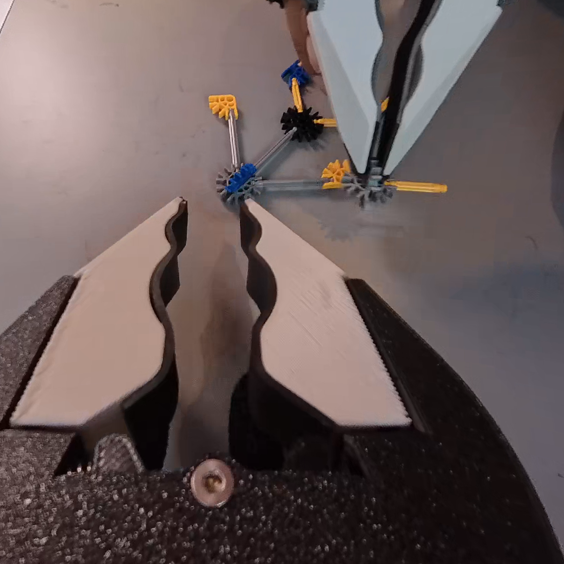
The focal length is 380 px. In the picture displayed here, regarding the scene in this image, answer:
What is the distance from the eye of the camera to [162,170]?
17.8 centimetres

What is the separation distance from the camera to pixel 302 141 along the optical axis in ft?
0.653

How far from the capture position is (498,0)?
12.9cm

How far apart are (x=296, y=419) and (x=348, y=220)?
132 mm

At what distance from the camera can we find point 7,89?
17.4 centimetres

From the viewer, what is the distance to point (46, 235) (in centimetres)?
15.6

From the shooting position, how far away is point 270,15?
226mm

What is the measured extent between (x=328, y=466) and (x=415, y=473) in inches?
0.51

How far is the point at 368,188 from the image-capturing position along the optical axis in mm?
166

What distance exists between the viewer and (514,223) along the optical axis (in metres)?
0.206

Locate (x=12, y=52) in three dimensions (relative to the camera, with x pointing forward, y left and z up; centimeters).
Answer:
(18.1, 15.5, 13.3)

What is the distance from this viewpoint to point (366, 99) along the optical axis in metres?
0.142

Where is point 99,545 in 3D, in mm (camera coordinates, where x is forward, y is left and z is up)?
(47, 23, -32)

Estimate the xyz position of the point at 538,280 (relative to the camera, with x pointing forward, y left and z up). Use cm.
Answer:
(19.8, -11.6, 0.4)

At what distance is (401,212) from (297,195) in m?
0.052
